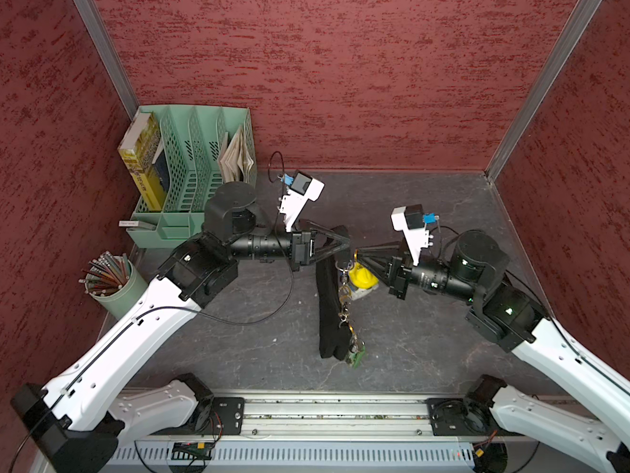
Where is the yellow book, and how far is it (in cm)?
(137, 150), 92.2 cm
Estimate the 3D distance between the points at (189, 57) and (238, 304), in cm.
68.3
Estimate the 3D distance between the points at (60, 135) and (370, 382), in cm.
89.8
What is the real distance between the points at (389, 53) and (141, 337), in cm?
86.4
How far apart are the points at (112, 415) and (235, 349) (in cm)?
39.3
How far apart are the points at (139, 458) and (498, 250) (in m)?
0.799
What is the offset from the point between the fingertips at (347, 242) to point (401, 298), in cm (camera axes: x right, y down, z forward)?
8.5, 8.9, -1.0
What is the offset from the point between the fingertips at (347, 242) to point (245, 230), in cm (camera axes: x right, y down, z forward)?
-15.4, -2.5, -7.7
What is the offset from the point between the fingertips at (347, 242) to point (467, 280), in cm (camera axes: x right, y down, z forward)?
17.2, 5.1, -5.7
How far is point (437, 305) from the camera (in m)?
0.926
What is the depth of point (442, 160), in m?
1.238
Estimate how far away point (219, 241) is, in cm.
48.0
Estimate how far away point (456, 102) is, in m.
1.054
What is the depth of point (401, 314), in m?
0.908
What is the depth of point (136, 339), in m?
0.420
